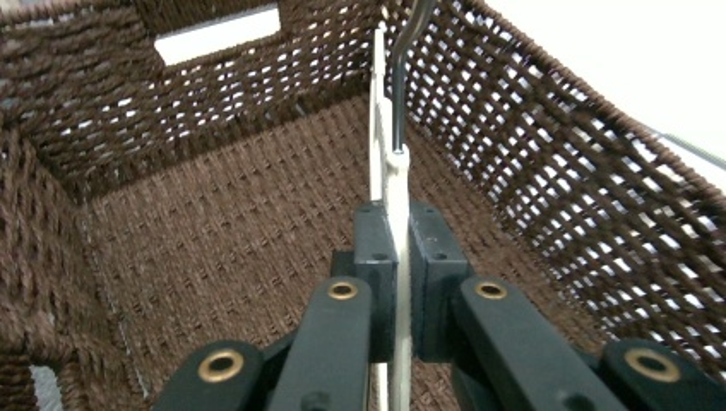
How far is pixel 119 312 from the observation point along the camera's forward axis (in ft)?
0.706

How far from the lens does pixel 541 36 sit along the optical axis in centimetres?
40.0

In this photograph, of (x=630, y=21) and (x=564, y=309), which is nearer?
(x=564, y=309)

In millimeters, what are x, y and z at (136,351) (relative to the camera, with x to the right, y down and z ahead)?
(-127, 82, 205)

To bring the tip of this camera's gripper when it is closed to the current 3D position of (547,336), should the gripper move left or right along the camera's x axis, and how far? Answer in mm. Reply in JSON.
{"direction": "right", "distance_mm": 20}

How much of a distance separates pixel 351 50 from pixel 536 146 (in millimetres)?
167

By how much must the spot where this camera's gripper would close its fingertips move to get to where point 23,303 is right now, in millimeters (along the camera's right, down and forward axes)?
(-137, 30, 25)

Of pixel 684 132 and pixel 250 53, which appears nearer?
pixel 250 53

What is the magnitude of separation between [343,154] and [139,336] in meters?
0.178

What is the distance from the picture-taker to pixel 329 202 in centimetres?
26.7

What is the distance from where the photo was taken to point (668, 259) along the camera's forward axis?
180mm

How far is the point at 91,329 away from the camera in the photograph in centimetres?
18.1

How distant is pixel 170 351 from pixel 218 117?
16.5 centimetres

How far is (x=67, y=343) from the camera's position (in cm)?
15.1

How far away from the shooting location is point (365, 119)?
12.13 inches

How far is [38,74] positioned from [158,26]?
65mm

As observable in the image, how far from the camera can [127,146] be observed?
0.832ft

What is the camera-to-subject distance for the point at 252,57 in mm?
256

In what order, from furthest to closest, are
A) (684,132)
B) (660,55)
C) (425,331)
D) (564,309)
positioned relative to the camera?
(660,55)
(684,132)
(564,309)
(425,331)

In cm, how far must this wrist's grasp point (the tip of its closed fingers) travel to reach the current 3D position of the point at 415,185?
17.0

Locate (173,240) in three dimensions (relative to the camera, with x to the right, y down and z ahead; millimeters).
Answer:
(-123, 23, 240)

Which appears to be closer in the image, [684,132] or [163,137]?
[163,137]

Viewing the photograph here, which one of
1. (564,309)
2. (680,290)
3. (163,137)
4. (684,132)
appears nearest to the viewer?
(680,290)

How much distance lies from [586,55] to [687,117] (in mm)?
112

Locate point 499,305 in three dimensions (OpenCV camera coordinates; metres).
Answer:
(0.024, 0.018, 0.067)

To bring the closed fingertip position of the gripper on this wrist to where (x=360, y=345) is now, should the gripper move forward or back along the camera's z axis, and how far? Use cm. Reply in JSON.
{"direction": "back", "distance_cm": 5.6}

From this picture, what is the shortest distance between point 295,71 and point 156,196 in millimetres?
136
